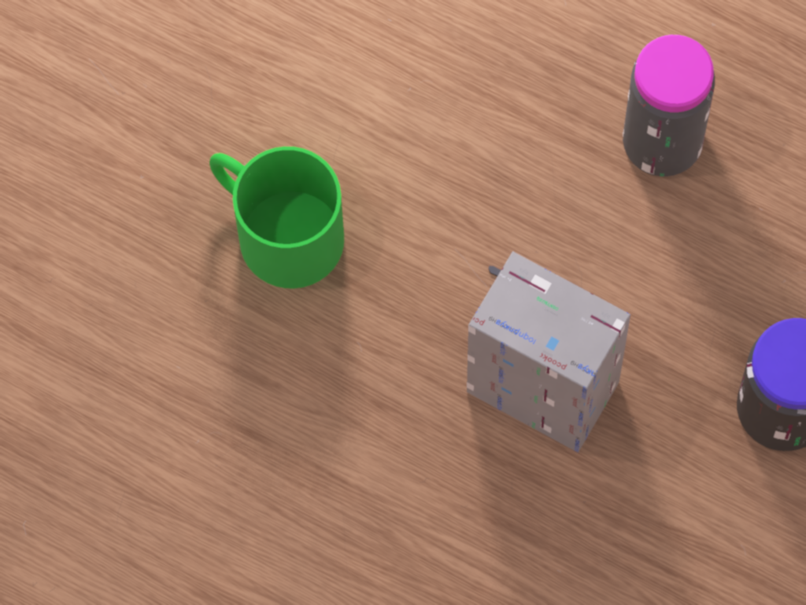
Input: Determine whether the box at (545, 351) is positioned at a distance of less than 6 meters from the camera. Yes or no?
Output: yes
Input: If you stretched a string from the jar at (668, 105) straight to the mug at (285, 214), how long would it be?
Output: roughly 0.33 meters
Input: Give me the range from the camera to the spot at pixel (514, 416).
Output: roughly 2.63 meters
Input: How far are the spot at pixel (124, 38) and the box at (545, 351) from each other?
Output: roughly 0.50 meters
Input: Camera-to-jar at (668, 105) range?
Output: roughly 2.56 meters
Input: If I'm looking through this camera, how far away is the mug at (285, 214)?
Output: roughly 2.68 meters
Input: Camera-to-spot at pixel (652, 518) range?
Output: roughly 2.60 meters
